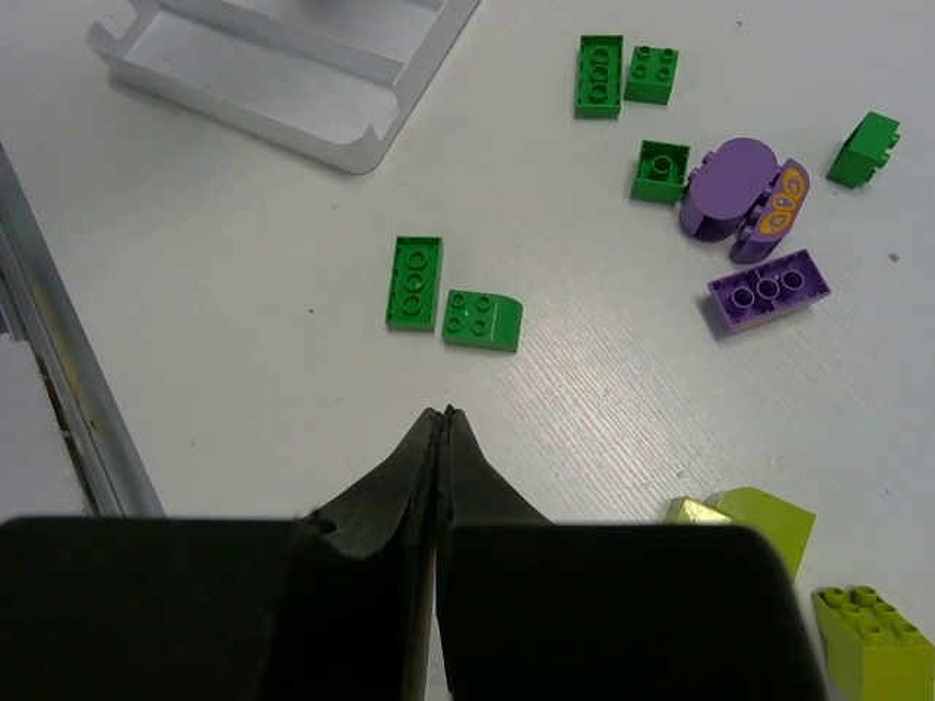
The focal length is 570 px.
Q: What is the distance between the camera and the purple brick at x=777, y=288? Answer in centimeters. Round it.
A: Approximately 34 centimeters
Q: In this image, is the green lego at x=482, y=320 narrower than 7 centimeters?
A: Yes
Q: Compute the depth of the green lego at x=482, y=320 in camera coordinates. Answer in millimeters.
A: Approximately 358 millimeters
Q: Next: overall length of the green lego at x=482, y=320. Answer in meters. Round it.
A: Approximately 0.05 meters
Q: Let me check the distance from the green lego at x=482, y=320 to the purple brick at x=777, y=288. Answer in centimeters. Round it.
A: Approximately 18 centimeters
